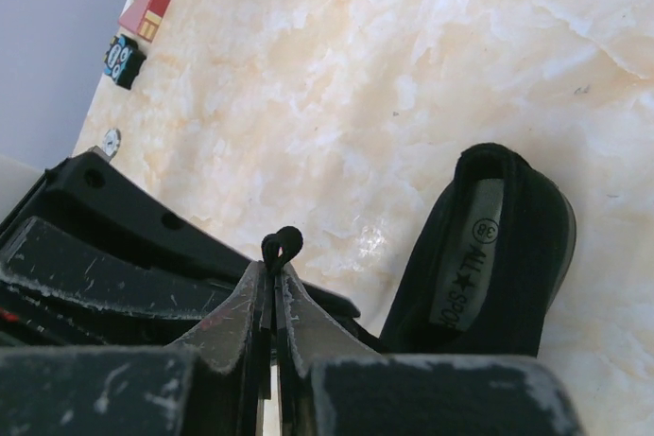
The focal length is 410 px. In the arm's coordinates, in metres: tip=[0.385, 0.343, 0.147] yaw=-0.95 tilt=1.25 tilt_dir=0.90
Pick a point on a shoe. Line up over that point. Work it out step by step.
Shoe: pixel (455, 303)
Where the gripper would land: (410, 292)
Offset right in the picture: about 0.039 m
Offset up in the picture: about -0.009 m
Picture right, in the arm's axes = (cos(yaw), sin(yaw)) = (cos(-0.95), sin(-0.95)) = (0.582, -0.813)
Picture up, in the arm's axes = (-sin(yaw), cos(yaw)) = (0.813, 0.582)
Move = offset right * picture right + offset up * picture up = 0.039 * (0.582, -0.813) + (-0.009) * (0.813, 0.582) = (0.015, -0.037) m
Target = tip + move = (0.385, 0.343) + (0.015, -0.037) = (0.400, 0.306) m
Length of the move = sqrt(0.015^2 + (-0.037)^2) = 0.040 m
Lined up before the move (within 0.02 m)? 0.040 >= 0.02, so no
